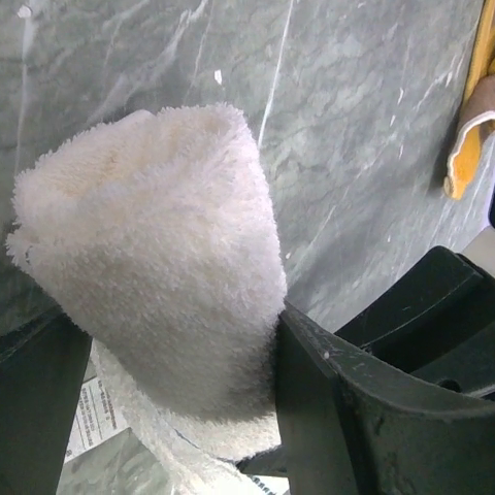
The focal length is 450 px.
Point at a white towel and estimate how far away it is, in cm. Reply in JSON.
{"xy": [144, 241], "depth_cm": 10.4}
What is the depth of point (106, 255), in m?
0.105
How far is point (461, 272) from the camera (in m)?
0.183
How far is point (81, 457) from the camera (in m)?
0.178
